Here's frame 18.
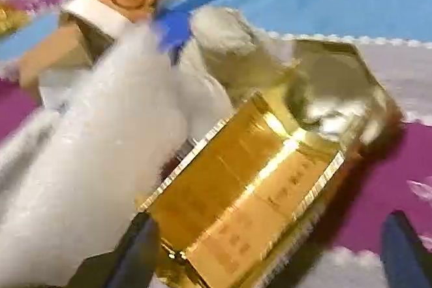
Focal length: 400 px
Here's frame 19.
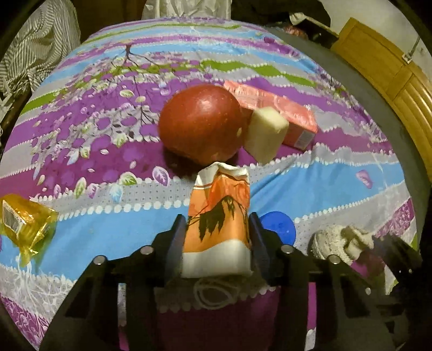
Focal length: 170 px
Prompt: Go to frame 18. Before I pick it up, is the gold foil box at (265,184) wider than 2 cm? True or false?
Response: True.

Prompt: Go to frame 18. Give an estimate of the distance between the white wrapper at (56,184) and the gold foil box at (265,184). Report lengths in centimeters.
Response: 7.0 cm.

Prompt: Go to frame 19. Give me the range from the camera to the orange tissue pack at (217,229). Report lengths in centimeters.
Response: 9.3 cm.

